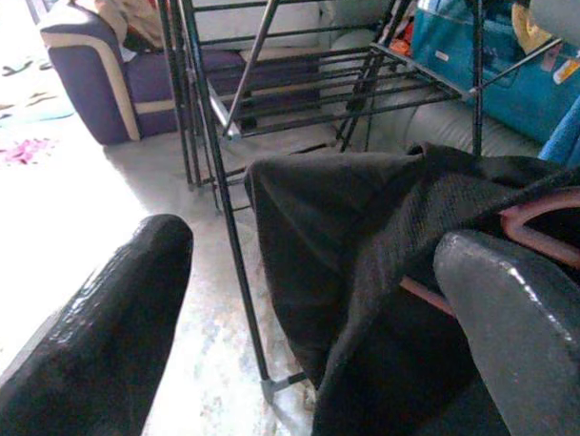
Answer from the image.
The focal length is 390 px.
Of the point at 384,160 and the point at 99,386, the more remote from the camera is the point at 384,160.
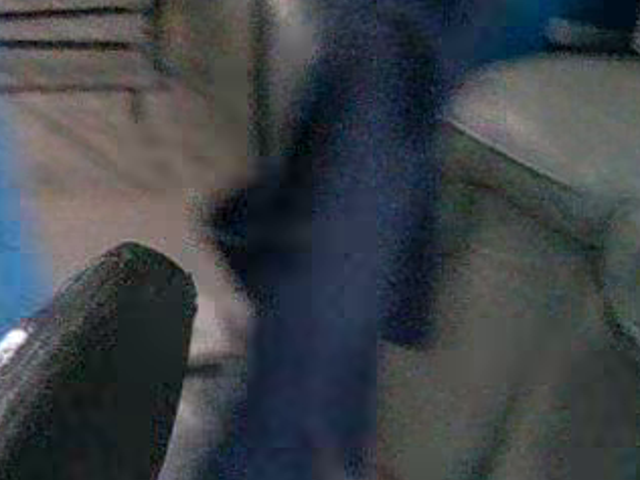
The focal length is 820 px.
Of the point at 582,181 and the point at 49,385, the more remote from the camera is the point at 582,181.
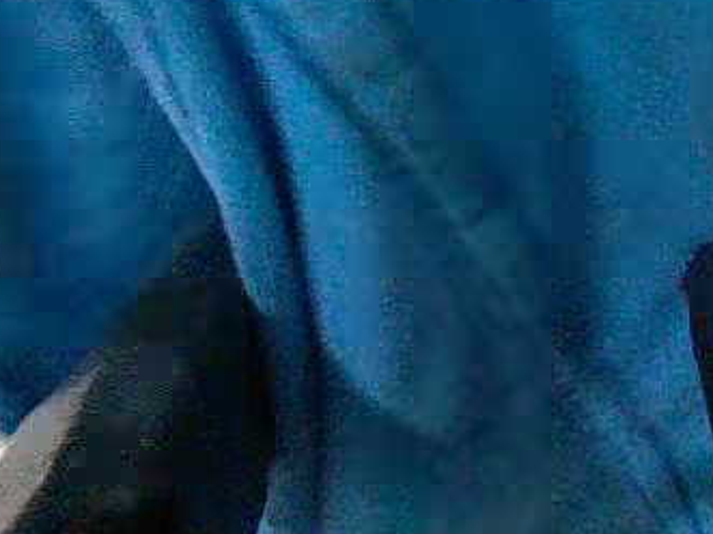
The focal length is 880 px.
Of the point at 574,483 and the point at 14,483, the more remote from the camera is the point at 574,483.
